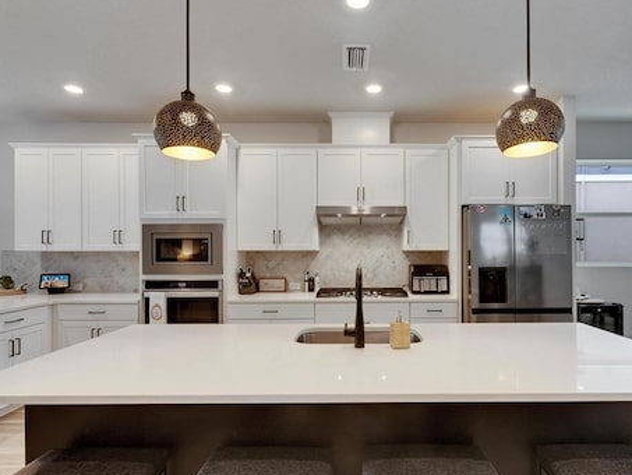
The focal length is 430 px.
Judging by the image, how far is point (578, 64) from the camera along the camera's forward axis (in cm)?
306

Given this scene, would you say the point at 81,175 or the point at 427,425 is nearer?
the point at 427,425

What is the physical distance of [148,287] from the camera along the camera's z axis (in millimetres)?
4002

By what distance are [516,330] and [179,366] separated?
5.37 ft

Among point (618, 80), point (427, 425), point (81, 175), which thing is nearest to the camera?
point (427, 425)

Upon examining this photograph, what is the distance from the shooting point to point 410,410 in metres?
1.64

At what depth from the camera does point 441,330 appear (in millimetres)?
2203

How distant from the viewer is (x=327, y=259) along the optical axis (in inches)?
178

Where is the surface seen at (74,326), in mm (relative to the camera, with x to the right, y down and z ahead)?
(-2150, 800, 4103)

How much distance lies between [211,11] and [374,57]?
3.68 feet

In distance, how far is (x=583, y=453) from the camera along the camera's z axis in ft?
4.56

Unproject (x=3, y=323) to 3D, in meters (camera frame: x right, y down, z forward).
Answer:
(-2.42, 0.67, 3.61)

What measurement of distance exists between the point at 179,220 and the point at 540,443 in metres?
3.35

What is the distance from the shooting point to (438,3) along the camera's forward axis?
7.75 feet

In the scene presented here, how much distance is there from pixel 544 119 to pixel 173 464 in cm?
196

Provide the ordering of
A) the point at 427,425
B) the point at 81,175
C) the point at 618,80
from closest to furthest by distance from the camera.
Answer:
1. the point at 427,425
2. the point at 618,80
3. the point at 81,175

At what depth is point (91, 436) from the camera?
5.75 feet

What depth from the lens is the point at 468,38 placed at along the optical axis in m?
2.73

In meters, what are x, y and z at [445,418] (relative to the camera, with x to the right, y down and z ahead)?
(0.50, 0.70, 1.63)

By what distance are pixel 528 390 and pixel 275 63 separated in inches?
109

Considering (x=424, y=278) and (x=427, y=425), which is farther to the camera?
(x=424, y=278)

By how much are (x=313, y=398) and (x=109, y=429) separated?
3.12ft
